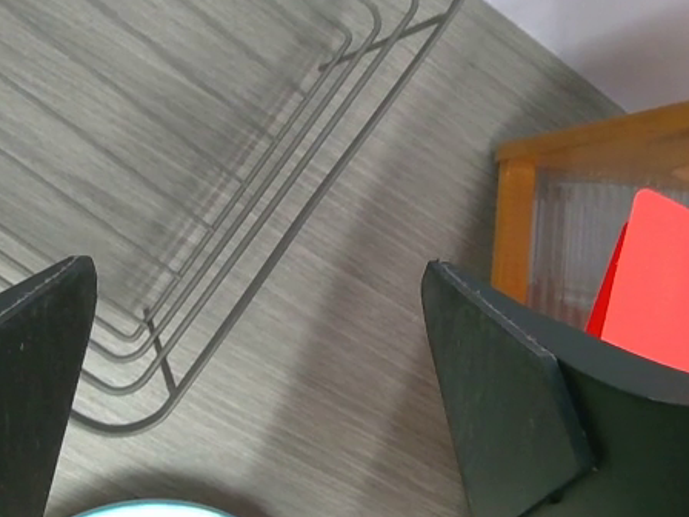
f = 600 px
**Question:** To centre the dish rack at pixel (99, 43), which direction would be counterproductive to pan, right or left?
(A) right
(B) left
**Answer:** A

**Question:** Would the dish rack at pixel (99, 43) sit on the right once the photo is rotated through 180 degrees?
(A) yes
(B) no
**Answer:** A

